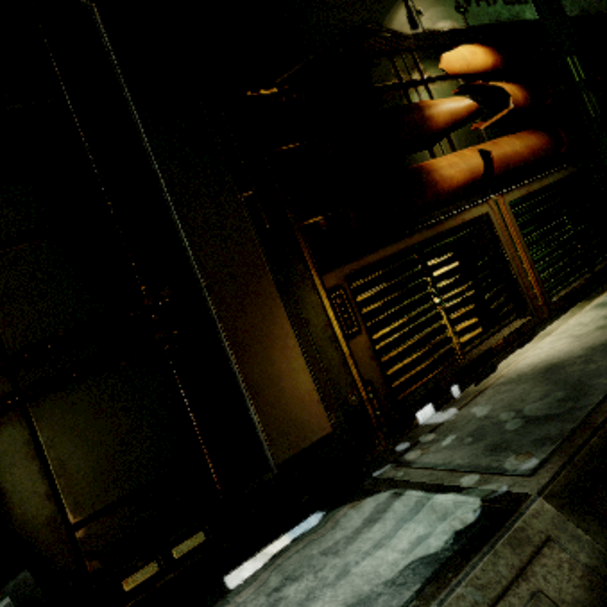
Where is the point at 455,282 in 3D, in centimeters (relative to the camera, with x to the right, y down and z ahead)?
(87, -15, 334)

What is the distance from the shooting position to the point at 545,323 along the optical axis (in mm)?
3686

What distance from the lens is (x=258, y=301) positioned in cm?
241

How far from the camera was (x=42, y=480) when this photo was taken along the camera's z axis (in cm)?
195

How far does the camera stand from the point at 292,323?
8.12 feet

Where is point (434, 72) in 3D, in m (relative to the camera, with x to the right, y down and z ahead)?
(0.92, -1.64, 3.90)

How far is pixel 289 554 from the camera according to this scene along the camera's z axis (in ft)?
7.19

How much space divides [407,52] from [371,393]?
238 cm

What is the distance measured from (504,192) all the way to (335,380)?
189cm

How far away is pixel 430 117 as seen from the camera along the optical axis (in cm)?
340

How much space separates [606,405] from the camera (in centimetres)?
233

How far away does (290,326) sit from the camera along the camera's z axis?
8.10 feet

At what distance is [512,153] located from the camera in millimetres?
3891

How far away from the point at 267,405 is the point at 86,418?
693mm

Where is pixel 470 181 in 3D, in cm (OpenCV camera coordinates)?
(105, -79, 359)

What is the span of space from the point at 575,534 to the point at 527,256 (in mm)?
2220

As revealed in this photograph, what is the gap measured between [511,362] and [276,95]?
195 cm
